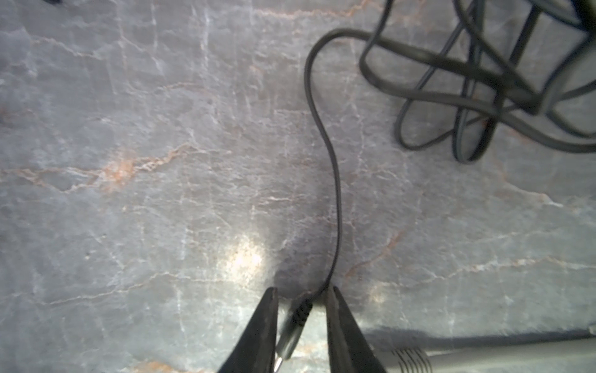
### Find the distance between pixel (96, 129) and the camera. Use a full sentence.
From the viewpoint of this photo, pixel (96, 129) is 3.6 in away.

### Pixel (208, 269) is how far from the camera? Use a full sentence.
From the viewpoint of this photo, pixel (208, 269) is 3.9 in away.

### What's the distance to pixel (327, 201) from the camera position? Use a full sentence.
The photo places pixel (327, 201) at a depth of 3.5 in.

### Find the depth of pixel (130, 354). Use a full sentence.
Judging by eye, pixel (130, 354) is 4.4 in from the camera.

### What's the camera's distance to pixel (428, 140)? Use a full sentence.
From the lens, pixel (428, 140) is about 3.2 in away.

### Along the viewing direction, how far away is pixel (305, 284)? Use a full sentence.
The range from the camera to pixel (305, 284) is 3.8 in.

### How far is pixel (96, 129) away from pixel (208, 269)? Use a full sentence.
Measured point to point, pixel (96, 129) and pixel (208, 269) are 3.0 in apart.

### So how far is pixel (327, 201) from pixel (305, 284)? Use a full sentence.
From pixel (327, 201) to pixel (305, 284) it is 1.5 in.

